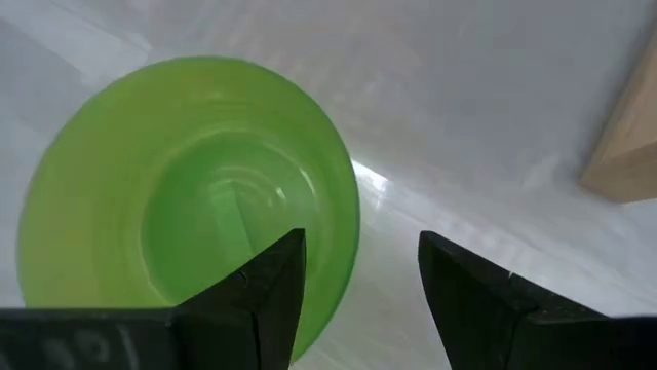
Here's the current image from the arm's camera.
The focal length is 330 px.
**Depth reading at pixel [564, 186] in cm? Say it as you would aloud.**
fourteen centimetres

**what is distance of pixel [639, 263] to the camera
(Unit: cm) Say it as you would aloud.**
thirteen centimetres

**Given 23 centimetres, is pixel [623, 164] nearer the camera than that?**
yes

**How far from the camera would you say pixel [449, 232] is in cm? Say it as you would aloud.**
fifteen centimetres

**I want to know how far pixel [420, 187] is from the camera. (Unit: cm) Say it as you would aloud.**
fifteen centimetres

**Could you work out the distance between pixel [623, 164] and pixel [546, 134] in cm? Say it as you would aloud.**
three centimetres

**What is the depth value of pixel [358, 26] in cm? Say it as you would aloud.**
seventeen centimetres

